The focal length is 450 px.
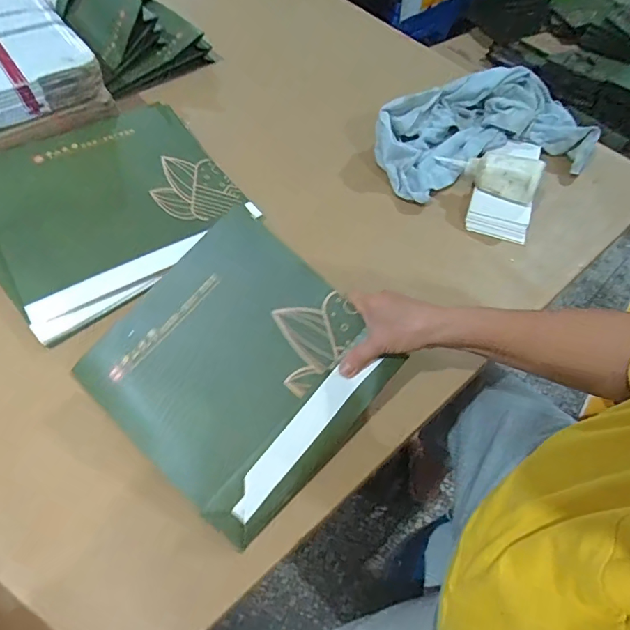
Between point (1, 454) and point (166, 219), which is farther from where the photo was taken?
point (166, 219)

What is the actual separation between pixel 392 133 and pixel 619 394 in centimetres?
53.2

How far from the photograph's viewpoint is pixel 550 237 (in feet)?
2.316

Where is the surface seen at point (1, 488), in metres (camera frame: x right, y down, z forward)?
(-0.329, 0.182, 0.467)

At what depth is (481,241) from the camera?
68.8cm

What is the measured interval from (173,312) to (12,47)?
51.2 centimetres

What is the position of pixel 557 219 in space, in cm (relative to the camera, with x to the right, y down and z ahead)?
(39.3, -15.5, 72.3)

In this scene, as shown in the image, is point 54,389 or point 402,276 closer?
point 54,389

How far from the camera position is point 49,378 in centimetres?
53.0

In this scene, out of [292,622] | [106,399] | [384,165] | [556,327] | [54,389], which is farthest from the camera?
[292,622]

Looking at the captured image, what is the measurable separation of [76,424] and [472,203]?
24.98 inches

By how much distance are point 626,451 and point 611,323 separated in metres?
0.198

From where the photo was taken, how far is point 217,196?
673 mm

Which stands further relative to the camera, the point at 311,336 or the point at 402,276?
the point at 402,276

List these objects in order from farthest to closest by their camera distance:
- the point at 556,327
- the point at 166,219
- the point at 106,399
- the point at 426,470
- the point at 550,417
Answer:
the point at 426,470, the point at 166,219, the point at 550,417, the point at 106,399, the point at 556,327

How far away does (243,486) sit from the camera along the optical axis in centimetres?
45.1

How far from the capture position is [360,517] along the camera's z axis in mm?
1103

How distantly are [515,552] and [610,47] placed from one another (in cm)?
237.1

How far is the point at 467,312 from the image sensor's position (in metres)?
0.442

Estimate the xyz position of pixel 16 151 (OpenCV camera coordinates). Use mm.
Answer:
(-456, -250, 682)

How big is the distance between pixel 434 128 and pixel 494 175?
0.547 feet

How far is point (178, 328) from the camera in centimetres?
49.2

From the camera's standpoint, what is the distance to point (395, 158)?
2.447ft
